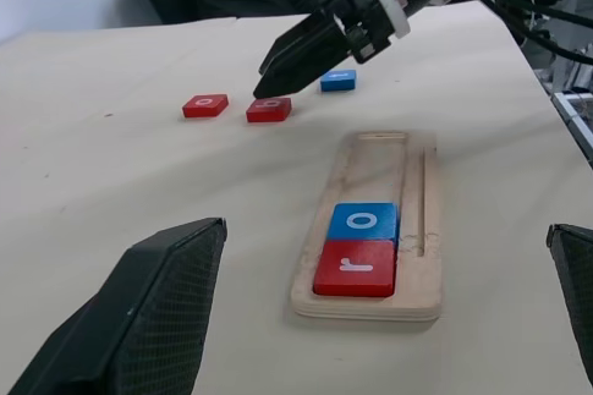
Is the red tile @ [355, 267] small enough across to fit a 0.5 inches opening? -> No.
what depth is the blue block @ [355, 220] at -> About 8.4 inches.
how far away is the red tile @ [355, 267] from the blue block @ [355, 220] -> About 1.2 inches.
